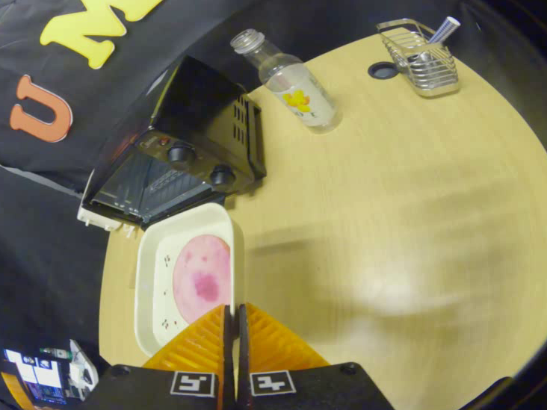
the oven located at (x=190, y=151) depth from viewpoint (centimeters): 26.1
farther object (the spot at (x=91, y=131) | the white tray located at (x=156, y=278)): spot at (x=91, y=131)
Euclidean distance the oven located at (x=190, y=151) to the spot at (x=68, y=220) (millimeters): 1091
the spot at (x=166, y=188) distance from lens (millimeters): 473
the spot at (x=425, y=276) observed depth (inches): 7.8
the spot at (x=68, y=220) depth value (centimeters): 85.4
